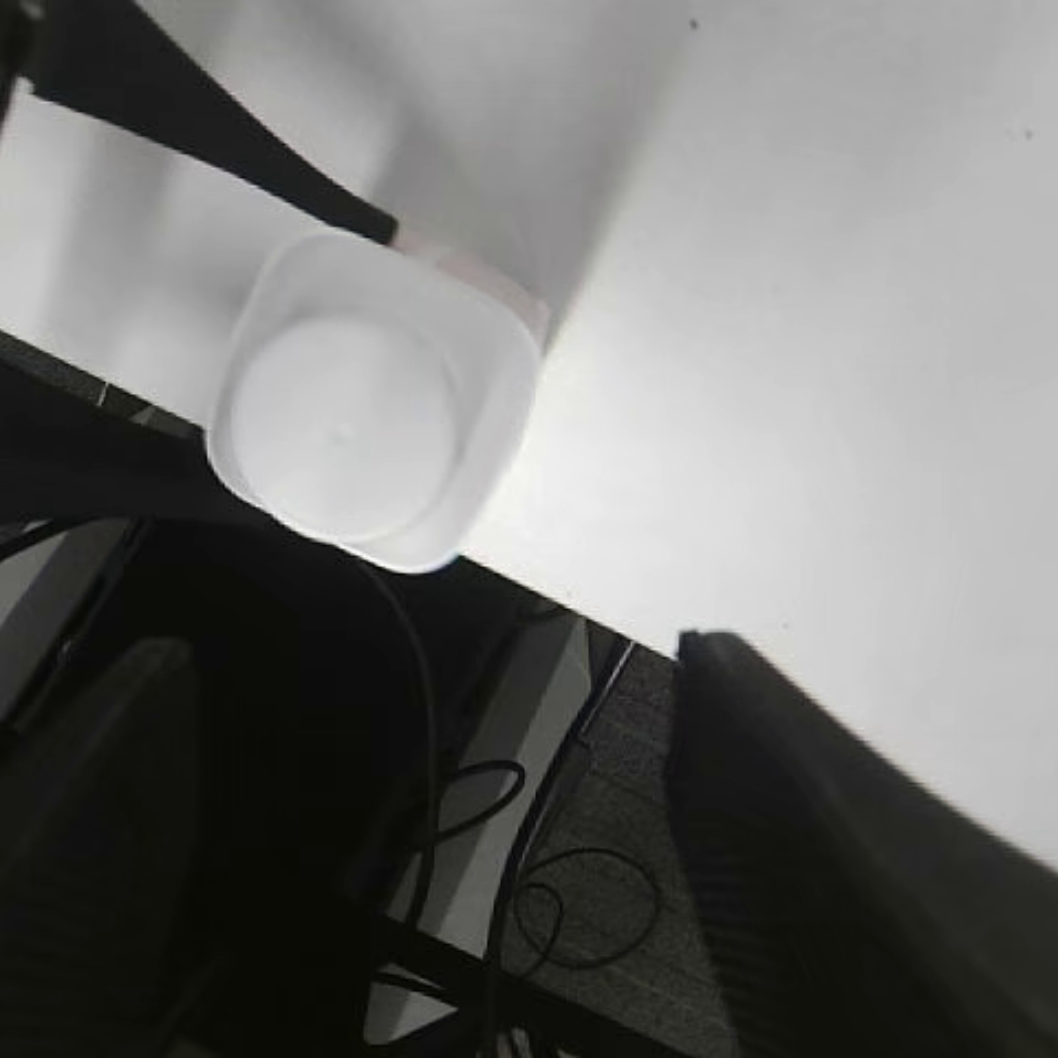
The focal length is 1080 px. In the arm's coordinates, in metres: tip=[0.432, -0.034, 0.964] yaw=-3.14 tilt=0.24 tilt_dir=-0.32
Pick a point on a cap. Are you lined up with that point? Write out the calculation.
Cap: at (342, 433)
Going straight down, the gripper lands at: (578, 346)
Gap right in the picture ≈ -0.031 m
Gap up in the picture ≈ 0.011 m, ignoring height (the point only appears below the landing spot because of the viewpoint)
Picture right, in the arm's axes = (cos(yaw), sin(yaw)) = (cos(-3.14), sin(-3.14)) = (-1.000, -0.002)
Picture up, in the arm's axes = (-sin(yaw), cos(yaw)) = (0.002, -1.000)
Move = gap right * picture right + gap up * picture up = -0.031 * (-1.000, -0.002) + 0.011 * (0.002, -1.000) = (0.031, -0.011) m
Goal = tip + move = (0.432, -0.034) + (0.031, -0.011) = (0.463, -0.045) m
Length of the move = sqrt(0.031^2 + (-0.011)^2) = 0.033 m
Lined up (within 0.02 m)? 0.033 >= 0.02, so no
